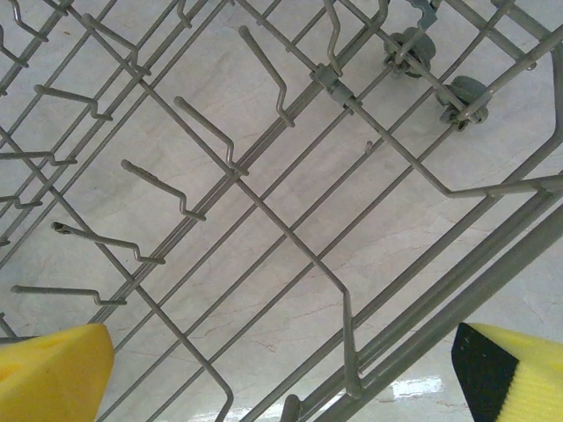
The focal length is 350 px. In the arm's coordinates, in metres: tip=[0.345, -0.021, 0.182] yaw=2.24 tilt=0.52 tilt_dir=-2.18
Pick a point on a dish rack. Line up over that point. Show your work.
Dish rack: pixel (464, 98)
Where the gripper would land: (317, 268)
Error right in the image ≈ 0.093 m
Error up in the image ≈ 0.109 m
Image right, in the arm's axes = (cos(yaw), sin(yaw)) = (cos(2.24), sin(2.24)) = (-0.620, 0.784)
Image up, in the arm's axes = (-sin(yaw), cos(yaw)) = (-0.784, -0.620)
Move = error right * image right + error up * image up = 0.093 * (-0.620, 0.784) + 0.109 * (-0.784, -0.620) = (-0.143, 0.005) m
Goal = tip + move = (0.345, -0.021) + (-0.143, 0.005) = (0.202, -0.016) m
Length of the move = sqrt((-0.143)^2 + 0.005^2) = 0.143 m
Lined up before moving (within 0.02 m)? 0.143 >= 0.02, so no
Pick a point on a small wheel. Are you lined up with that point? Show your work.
Small wheel: pixel (423, 50)
Where the gripper would land: (317, 268)
Error right in the image ≈ 0.070 m
Error up in the image ≈ 0.142 m
Image right, in the arm's axes = (cos(yaw), sin(yaw)) = (cos(2.24), sin(2.24)) = (-0.620, 0.784)
Image up, in the arm's axes = (-sin(yaw), cos(yaw)) = (-0.784, -0.620)
Move = error right * image right + error up * image up = 0.070 * (-0.620, 0.784) + 0.142 * (-0.784, -0.620) = (-0.155, -0.033) m
Goal = tip + move = (0.345, -0.021) + (-0.155, -0.033) = (0.190, -0.054) m
Length of the move = sqrt((-0.155)^2 + (-0.033)^2) = 0.158 m
Lined up (within 0.02 m)? 0.158 >= 0.02, so no
